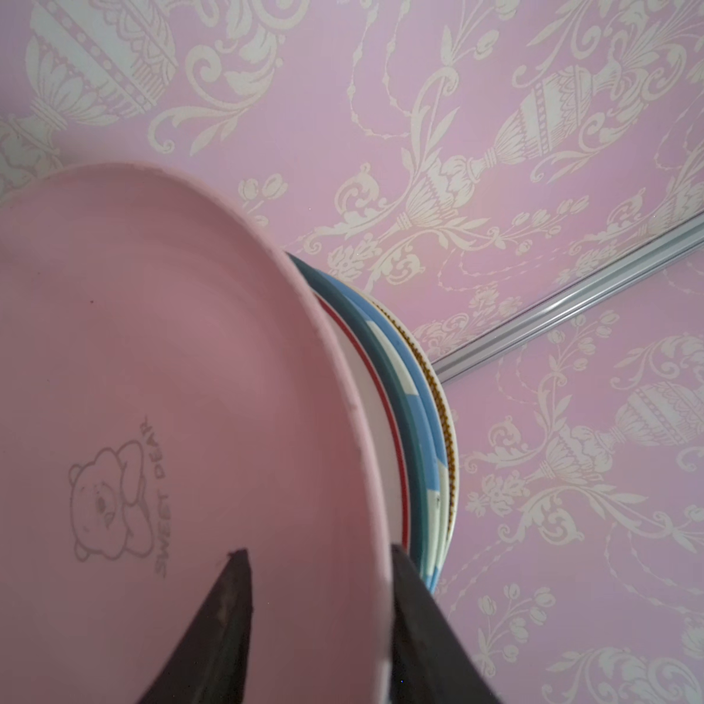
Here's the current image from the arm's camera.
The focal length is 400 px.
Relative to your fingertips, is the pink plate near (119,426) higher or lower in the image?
higher
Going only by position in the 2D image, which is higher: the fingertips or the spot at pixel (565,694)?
the fingertips
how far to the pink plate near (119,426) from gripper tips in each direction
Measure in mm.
67mm to the left, 4mm up, 46mm forward
